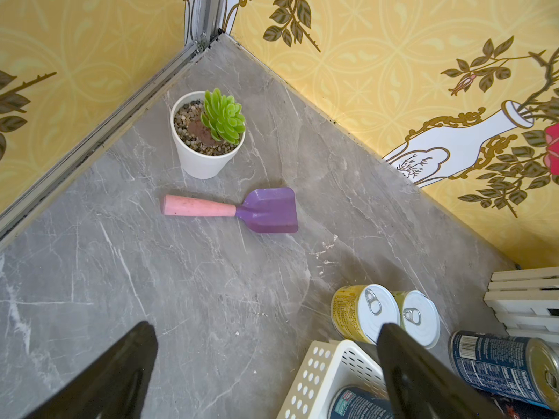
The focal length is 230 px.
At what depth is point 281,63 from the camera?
48.7 cm

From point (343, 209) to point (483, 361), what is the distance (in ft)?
1.028

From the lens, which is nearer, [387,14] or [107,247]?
[107,247]

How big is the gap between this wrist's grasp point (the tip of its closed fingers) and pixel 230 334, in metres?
0.244

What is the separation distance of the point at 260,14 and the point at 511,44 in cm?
39.2

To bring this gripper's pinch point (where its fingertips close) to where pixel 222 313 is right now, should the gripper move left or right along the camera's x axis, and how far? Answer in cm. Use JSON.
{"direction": "left", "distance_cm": 7.1}

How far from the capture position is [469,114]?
17.16 inches

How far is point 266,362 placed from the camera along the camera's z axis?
1.043 ft

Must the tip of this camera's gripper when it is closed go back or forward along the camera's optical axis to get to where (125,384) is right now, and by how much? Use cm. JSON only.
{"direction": "back", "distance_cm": 1.9}

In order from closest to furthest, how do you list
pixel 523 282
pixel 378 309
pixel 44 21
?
1. pixel 44 21
2. pixel 378 309
3. pixel 523 282

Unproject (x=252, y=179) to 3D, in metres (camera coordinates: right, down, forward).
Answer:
(-0.047, -0.048, 0.391)

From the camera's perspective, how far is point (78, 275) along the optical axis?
0.256 m

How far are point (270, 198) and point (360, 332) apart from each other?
21.7 cm

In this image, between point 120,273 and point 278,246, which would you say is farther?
point 278,246

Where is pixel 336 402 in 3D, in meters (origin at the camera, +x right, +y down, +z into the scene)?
(0.076, 0.246, 0.332)

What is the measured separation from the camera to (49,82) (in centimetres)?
23.9

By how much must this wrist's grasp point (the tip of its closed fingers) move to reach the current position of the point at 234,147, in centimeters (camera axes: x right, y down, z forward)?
(-5.2, -12.4, 20.2)

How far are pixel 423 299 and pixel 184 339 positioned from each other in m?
0.357

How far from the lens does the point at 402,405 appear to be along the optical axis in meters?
0.086

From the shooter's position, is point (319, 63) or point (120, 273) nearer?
point (120, 273)

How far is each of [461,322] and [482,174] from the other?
0.285 meters

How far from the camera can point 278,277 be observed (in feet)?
1.185

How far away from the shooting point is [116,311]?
26.3cm

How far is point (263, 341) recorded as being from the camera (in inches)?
12.76

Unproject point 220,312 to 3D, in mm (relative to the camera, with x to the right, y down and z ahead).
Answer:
(-80, 128, 311)

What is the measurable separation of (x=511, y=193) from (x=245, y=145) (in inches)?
22.06

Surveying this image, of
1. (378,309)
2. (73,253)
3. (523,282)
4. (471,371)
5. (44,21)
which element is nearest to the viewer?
(44,21)
